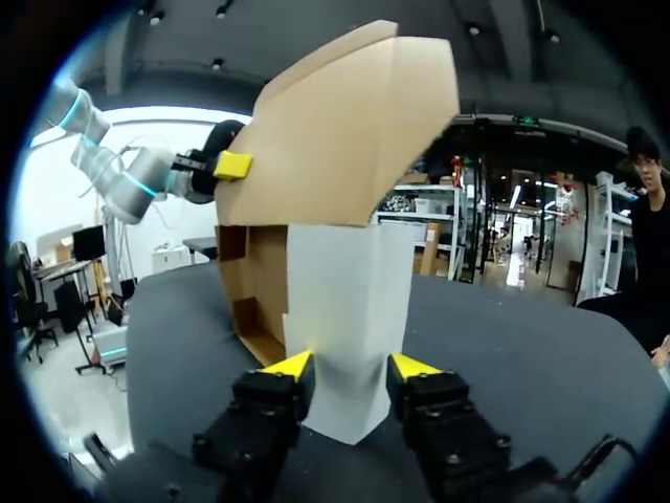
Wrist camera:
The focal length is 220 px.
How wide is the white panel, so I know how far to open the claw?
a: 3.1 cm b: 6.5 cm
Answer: b
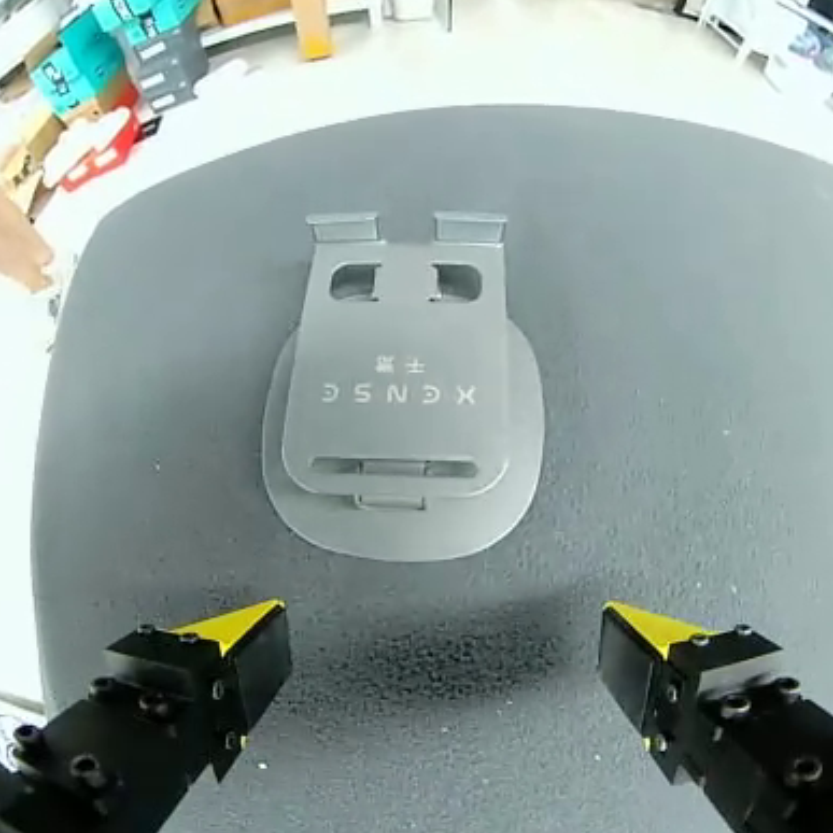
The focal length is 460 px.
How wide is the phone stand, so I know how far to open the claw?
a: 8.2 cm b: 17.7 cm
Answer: a
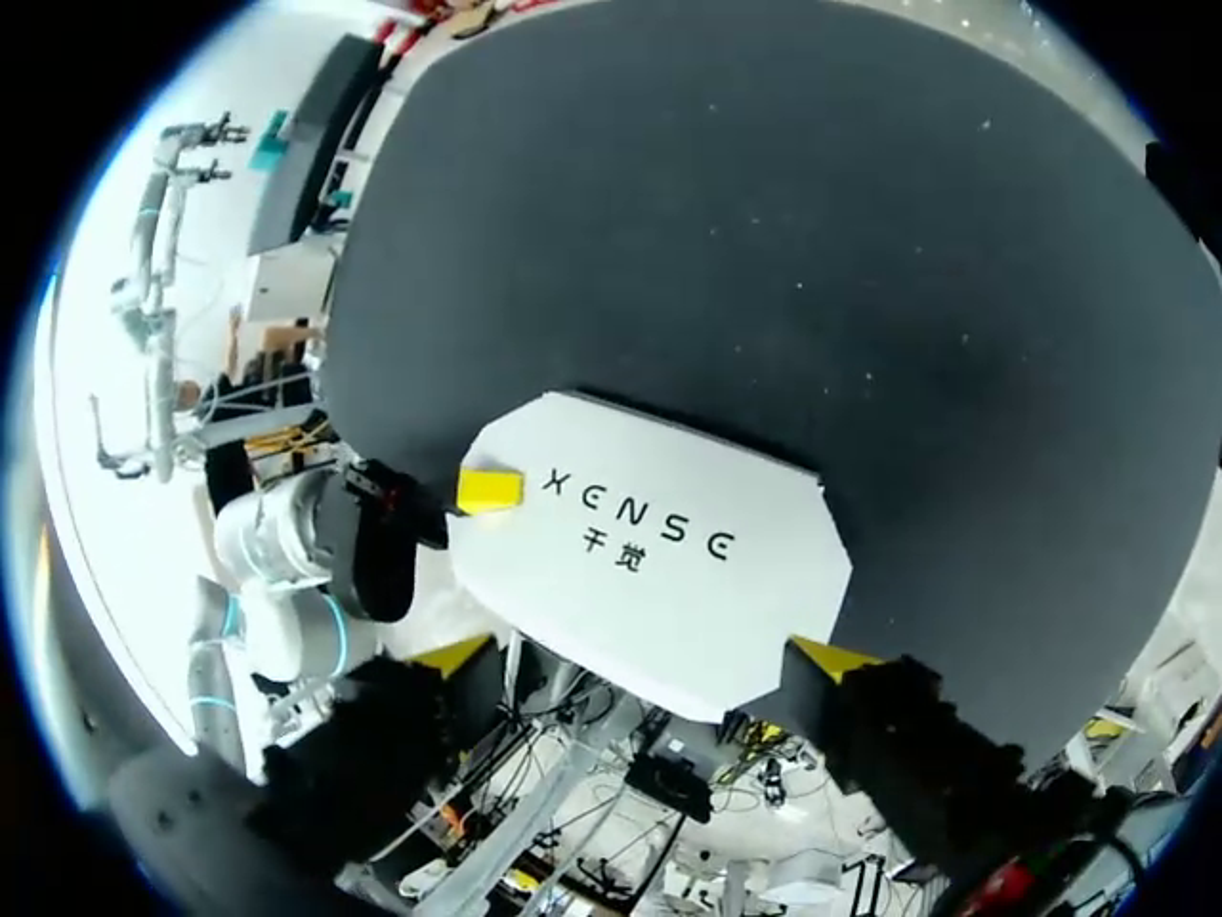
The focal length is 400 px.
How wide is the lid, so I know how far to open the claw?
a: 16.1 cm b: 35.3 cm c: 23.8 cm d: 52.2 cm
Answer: a
